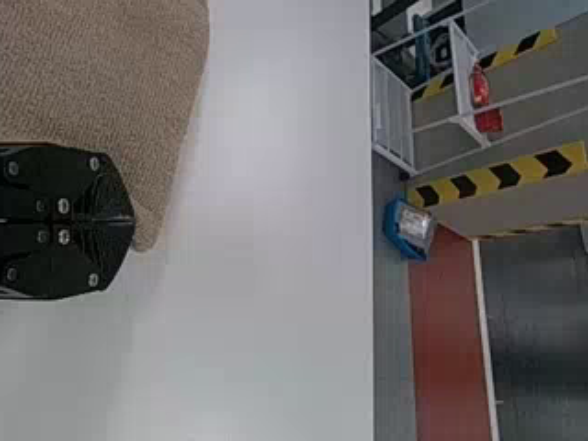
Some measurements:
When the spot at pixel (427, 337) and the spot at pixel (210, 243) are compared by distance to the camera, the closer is the spot at pixel (210, 243).
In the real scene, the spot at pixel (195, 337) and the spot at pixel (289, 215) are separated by 5.3 in, point to point.
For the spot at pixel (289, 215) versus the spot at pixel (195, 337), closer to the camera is the spot at pixel (195, 337).
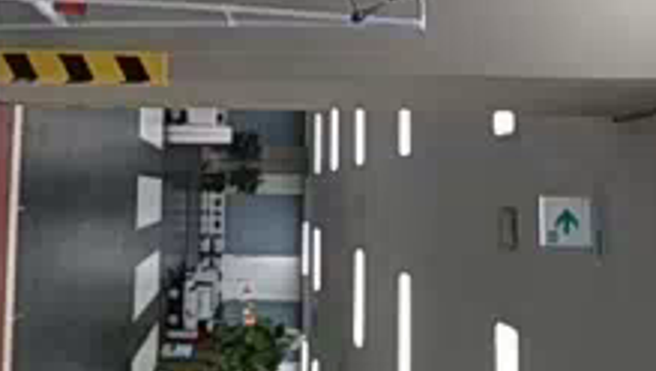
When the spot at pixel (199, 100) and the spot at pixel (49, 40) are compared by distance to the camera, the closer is the spot at pixel (49, 40).
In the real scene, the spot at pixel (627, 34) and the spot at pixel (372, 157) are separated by 215.5 in, point to point.
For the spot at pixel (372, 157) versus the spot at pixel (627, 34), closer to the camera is the spot at pixel (627, 34).
